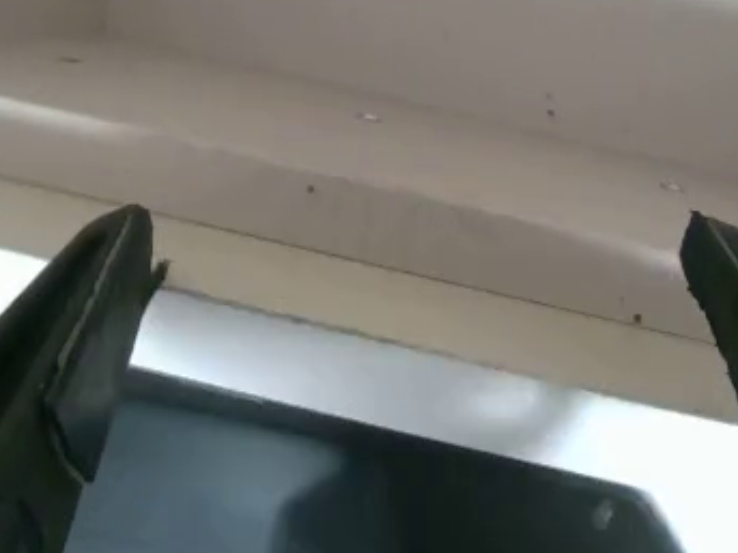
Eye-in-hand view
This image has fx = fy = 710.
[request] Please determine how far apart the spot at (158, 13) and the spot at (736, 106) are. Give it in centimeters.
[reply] 22.3
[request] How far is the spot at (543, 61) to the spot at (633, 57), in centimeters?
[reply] 3.2
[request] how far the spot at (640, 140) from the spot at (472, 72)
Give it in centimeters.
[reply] 6.9
